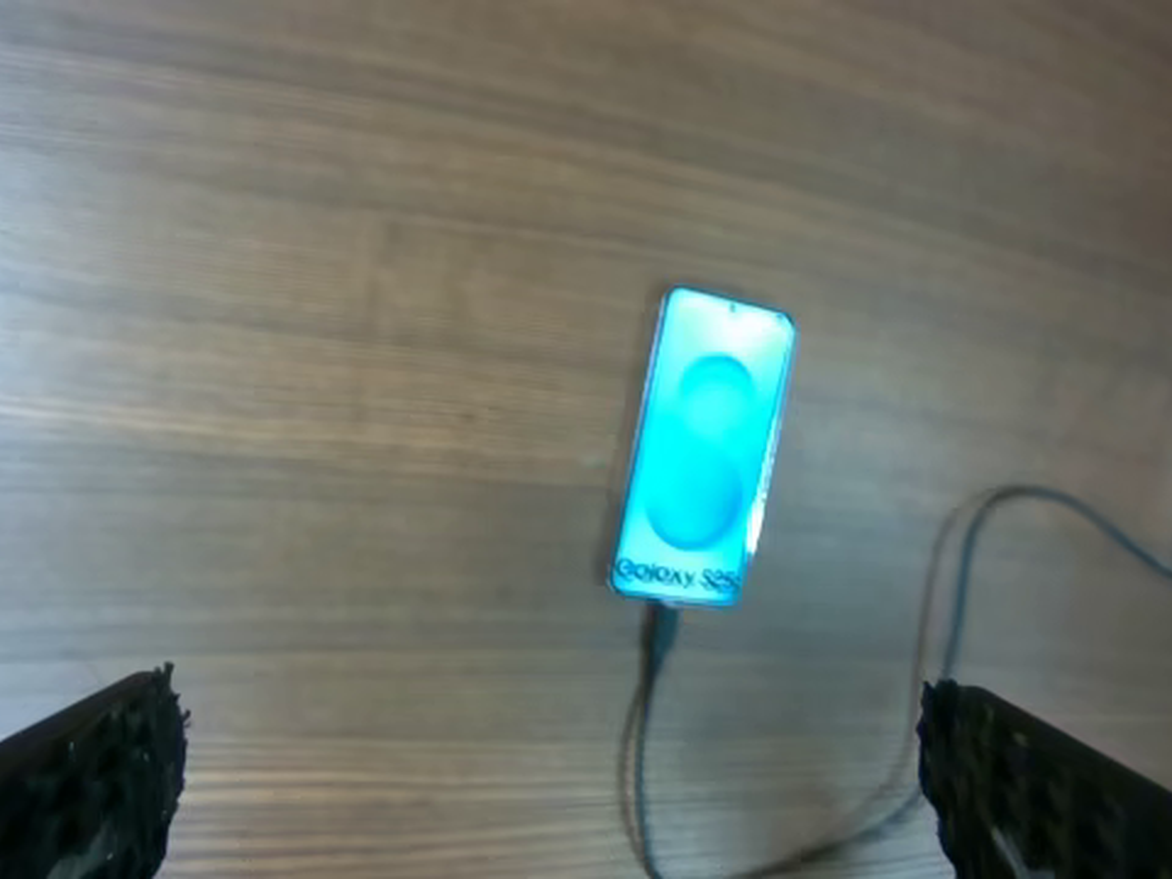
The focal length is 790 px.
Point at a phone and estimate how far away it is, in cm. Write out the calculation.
Position in the image: (709, 423)
Endpoints: (674, 602), (733, 300)
Size in pixels = √((733 - 674)² + (602 - 300)²) = 308 px
Real size ≈ 14.6 cm
Depth = focal length × real size / size in pixels = 790 × 14.6 / 308 = 37.4 cm
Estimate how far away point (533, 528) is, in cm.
36.2
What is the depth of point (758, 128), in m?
0.377
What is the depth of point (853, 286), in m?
0.404
